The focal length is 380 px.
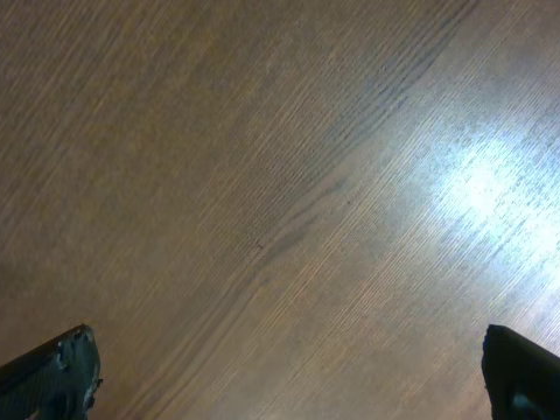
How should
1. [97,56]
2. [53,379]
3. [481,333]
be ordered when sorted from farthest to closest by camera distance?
[481,333] > [97,56] > [53,379]

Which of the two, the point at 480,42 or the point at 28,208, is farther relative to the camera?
the point at 480,42

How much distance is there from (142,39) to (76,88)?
5.4cm

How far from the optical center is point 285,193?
284mm

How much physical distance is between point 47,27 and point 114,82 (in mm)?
50

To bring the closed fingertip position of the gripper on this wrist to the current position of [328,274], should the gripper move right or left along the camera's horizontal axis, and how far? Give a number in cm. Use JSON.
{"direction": "right", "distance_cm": 3.9}

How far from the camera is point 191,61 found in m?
0.253

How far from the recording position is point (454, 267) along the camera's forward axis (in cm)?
32.3

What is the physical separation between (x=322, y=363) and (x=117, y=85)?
0.270 metres

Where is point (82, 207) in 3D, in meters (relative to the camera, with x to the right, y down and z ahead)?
(-0.139, -0.002, 0.265)

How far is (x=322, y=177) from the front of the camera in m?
0.286

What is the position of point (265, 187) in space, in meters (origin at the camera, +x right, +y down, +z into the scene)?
(-0.011, -0.017, 0.281)

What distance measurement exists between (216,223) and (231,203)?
0.019 meters

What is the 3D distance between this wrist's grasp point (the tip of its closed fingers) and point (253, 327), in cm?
22.2

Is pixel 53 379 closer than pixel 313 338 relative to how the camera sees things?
Yes

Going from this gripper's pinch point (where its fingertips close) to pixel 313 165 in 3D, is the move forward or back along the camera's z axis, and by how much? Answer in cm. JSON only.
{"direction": "forward", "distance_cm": 18.8}

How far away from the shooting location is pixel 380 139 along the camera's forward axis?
11.26 inches

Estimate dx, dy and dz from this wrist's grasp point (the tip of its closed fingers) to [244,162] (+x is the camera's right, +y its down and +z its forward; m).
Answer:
(-0.026, -0.069, 0.180)

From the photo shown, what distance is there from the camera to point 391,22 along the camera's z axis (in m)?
0.267

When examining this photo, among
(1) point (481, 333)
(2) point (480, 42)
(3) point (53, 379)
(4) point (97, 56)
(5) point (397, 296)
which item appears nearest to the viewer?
(3) point (53, 379)

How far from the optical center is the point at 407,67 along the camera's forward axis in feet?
0.906

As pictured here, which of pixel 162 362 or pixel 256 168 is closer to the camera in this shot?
pixel 256 168

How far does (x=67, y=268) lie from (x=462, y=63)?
0.329 m

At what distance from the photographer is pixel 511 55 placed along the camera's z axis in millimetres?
286

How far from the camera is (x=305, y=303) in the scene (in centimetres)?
31.0

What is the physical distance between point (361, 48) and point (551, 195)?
21.0 cm

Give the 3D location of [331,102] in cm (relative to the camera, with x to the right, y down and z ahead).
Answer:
(3.8, -7.8, 27.4)
